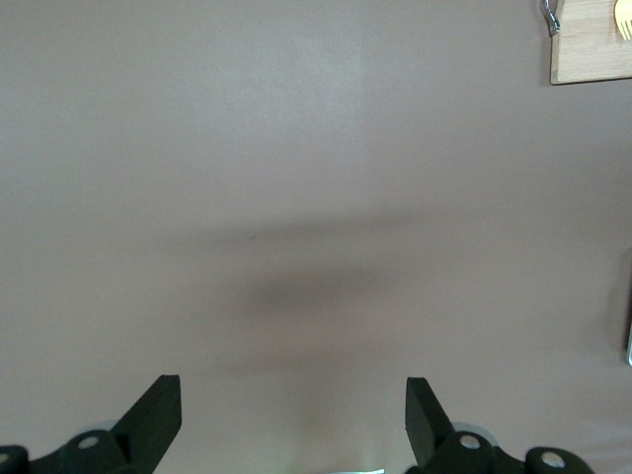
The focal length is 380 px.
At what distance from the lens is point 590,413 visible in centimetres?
64.2

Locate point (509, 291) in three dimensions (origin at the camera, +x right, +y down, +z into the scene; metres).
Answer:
(0.290, 0.077, 0.582)

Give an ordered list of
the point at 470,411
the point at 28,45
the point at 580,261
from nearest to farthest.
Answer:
1. the point at 28,45
2. the point at 580,261
3. the point at 470,411

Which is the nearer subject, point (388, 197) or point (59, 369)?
point (388, 197)

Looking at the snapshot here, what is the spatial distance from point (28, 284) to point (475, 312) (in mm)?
663

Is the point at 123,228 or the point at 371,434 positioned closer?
the point at 123,228

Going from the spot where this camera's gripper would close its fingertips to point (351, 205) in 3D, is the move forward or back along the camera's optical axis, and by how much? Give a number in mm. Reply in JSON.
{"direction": "forward", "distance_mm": 375}

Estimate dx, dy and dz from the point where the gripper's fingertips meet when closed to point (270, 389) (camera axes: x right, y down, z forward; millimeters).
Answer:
(-67, 173, 441)

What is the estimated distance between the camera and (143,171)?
1.690ft

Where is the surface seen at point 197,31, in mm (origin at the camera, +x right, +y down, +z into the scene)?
(-152, -264, 476)

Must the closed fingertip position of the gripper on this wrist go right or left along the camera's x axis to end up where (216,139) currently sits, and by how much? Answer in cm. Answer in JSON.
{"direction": "left", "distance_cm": 12.6}

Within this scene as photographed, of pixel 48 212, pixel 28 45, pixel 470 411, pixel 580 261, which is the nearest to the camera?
pixel 28 45

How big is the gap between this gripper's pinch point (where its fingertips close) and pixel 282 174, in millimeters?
393

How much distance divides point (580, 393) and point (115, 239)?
772mm

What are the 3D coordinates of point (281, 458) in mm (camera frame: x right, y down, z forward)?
(-62, 365, 639)

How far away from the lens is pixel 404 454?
25.48 inches

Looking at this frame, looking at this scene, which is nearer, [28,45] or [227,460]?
[28,45]

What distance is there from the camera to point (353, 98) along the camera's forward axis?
0.504 metres

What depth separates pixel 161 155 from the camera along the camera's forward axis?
0.511m

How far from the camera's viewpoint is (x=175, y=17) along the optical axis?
0.471m

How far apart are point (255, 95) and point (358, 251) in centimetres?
25.5

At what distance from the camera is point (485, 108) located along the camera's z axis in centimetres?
51.4

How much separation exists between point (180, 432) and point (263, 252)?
13.22 inches

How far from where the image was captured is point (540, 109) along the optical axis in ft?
1.698

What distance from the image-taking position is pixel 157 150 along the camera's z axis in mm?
509

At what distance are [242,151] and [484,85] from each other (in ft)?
1.100

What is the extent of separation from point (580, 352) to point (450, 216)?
0.322 metres
